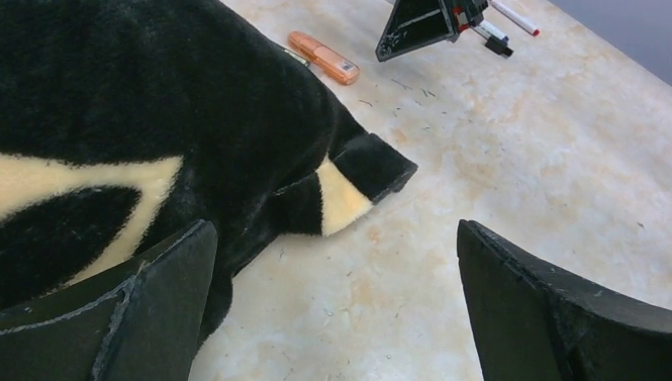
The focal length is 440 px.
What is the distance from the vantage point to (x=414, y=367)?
280mm

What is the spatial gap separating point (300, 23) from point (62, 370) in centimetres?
45.9

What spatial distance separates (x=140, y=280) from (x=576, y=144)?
0.472 meters

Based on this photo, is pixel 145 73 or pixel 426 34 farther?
pixel 426 34

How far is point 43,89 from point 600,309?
14.9 cm

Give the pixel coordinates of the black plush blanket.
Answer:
(52, 65)

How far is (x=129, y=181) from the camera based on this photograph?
14.4 centimetres

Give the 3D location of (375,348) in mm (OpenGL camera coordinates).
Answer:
(25, -101, -282)

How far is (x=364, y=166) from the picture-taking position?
1.036 ft

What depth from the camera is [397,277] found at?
1.037 feet

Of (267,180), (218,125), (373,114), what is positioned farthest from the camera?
(373,114)

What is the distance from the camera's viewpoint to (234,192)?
0.688 ft

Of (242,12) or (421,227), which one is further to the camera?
(242,12)

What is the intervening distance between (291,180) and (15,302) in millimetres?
164

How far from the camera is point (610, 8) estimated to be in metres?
0.656

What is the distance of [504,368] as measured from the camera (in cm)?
10.9

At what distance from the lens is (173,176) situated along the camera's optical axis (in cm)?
16.2

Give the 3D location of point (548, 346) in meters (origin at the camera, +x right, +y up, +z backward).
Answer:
(0.042, -0.031, -0.086)
